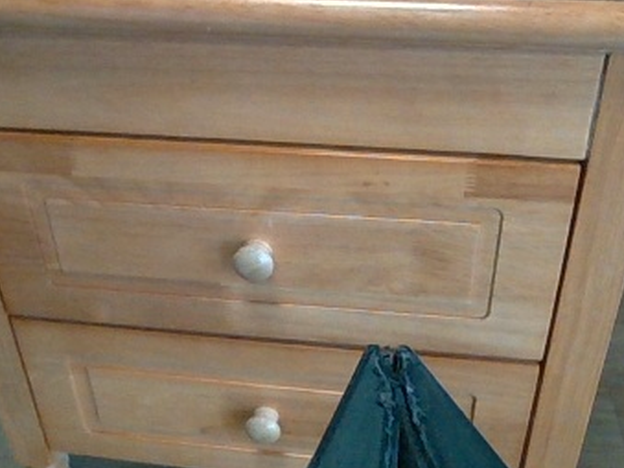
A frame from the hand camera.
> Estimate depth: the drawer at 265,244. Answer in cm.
About 45.7 cm from the camera.
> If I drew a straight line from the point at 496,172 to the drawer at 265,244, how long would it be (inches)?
Straight line: 5.7 in.
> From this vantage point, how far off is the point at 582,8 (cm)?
Roughly 34.3 cm.
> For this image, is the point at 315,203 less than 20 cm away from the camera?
nope
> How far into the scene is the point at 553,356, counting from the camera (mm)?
It's roughly 476 mm from the lens.
